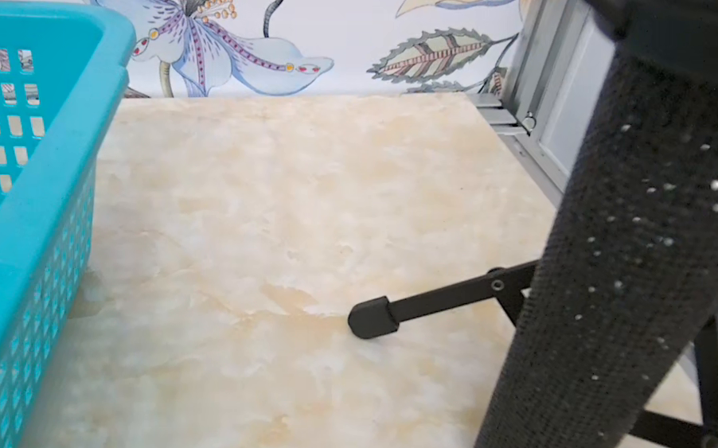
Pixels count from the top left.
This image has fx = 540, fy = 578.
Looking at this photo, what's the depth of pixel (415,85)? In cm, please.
50.8

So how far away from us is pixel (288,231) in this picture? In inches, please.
11.8

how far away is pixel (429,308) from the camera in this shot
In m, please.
0.236

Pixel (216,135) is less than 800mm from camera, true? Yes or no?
Yes

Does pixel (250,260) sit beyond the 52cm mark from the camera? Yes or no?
No

